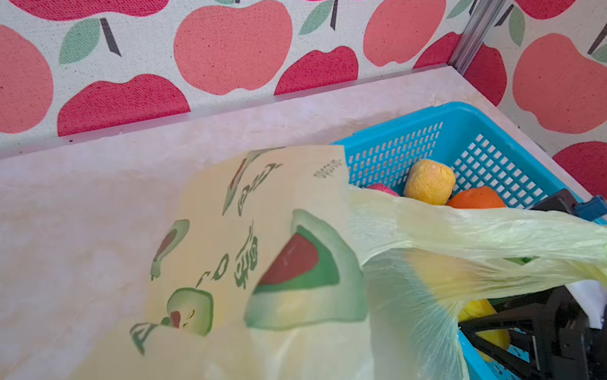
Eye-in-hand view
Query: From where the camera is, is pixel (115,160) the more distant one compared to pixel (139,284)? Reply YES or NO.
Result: YES
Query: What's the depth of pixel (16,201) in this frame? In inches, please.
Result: about 14.7 inches
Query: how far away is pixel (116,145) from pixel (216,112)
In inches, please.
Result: about 6.8 inches
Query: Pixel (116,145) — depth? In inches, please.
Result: about 17.8 inches
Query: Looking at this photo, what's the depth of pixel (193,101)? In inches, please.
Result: about 21.3 inches
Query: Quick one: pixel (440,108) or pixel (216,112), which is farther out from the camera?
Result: pixel (216,112)
